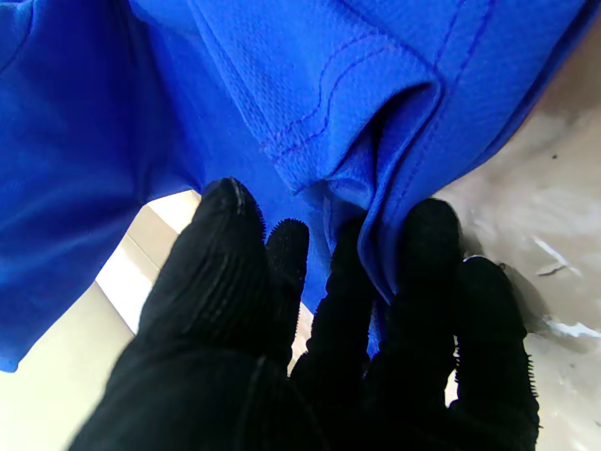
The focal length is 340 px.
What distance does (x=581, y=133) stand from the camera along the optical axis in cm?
7.8

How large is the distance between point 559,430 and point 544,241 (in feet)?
0.270

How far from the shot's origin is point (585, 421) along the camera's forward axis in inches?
4.52

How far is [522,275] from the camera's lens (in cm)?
10.8

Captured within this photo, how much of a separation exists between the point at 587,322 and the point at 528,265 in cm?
2.1

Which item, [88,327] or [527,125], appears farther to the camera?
[88,327]

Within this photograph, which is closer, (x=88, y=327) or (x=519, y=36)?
(x=519, y=36)

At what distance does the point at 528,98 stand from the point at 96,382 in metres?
0.516

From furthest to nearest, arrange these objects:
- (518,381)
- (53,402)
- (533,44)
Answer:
1. (53,402)
2. (518,381)
3. (533,44)

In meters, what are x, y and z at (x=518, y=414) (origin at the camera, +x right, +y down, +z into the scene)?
(0.060, 0.053, 0.095)

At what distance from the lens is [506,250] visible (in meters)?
0.108

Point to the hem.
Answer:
(363, 187)

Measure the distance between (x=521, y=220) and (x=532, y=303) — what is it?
0.030m

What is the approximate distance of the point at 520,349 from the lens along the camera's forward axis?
103 millimetres

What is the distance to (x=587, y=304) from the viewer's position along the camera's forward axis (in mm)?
95

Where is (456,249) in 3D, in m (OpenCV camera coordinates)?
(0.051, 0.008, 0.112)

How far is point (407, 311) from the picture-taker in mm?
109

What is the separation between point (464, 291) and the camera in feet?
0.358
